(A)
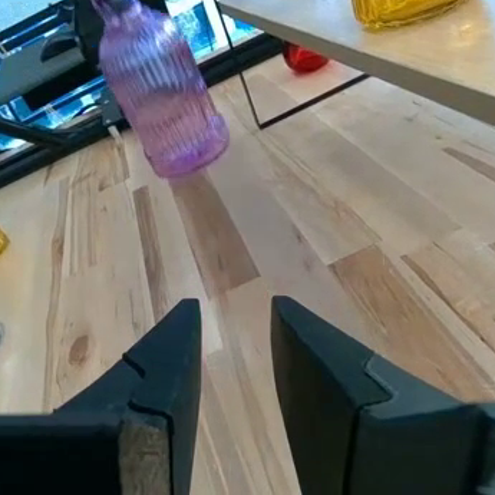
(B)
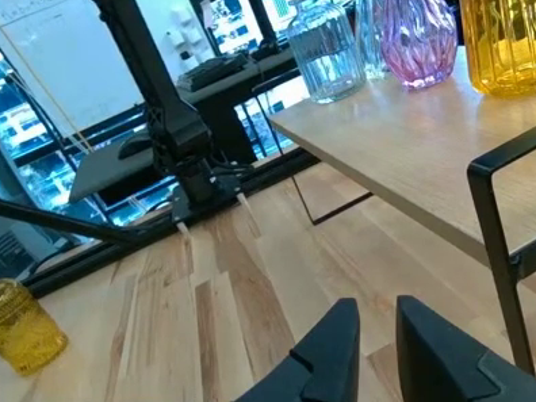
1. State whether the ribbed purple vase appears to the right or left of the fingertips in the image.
right
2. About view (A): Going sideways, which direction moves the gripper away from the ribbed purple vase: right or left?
right
